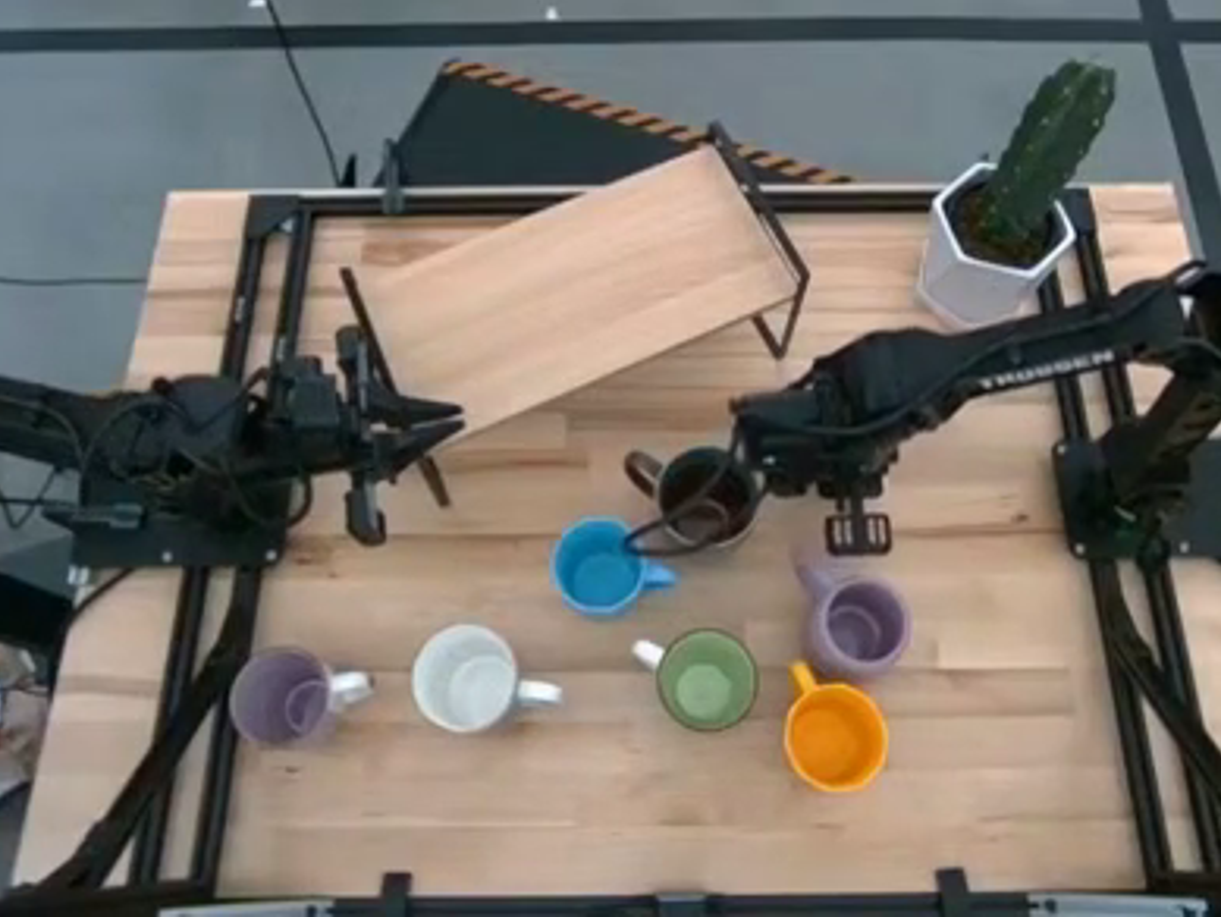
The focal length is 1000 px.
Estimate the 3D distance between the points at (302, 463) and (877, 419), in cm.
45.6
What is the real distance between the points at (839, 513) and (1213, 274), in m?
0.346
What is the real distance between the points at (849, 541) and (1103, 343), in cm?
28.8
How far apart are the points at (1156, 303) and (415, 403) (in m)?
0.565
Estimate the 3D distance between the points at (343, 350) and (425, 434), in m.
0.101
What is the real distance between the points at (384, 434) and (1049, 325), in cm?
51.3
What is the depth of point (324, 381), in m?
0.771
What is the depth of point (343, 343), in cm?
83.8
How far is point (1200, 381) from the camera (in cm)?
67.8
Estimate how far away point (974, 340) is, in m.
0.709
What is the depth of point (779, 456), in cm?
79.5
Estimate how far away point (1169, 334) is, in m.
0.651
